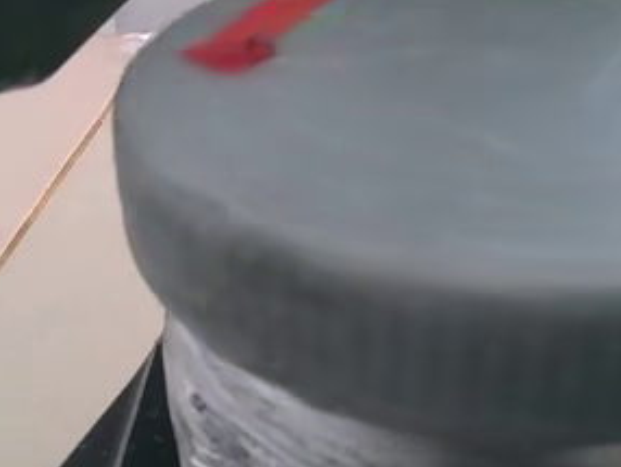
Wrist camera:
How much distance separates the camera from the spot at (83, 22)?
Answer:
0.079 meters or so.
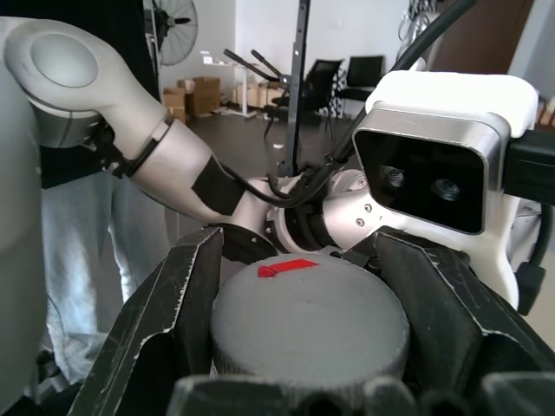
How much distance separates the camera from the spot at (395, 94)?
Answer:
0.120 meters or so.
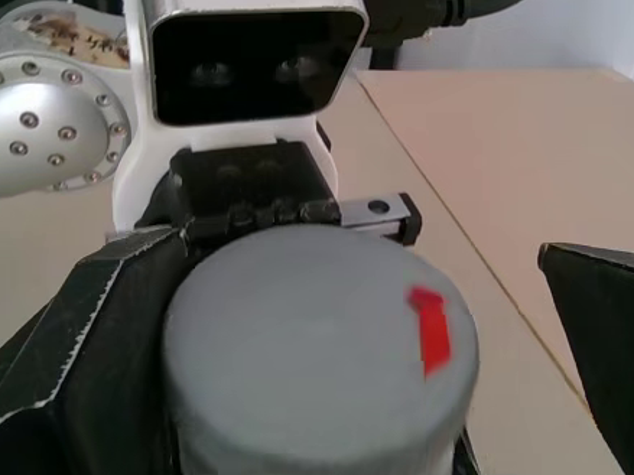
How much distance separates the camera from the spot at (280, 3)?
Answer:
0.102 meters or so.
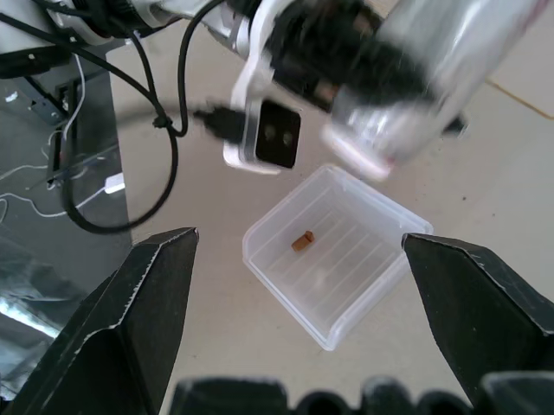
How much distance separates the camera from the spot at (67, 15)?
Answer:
0.253 meters or so.
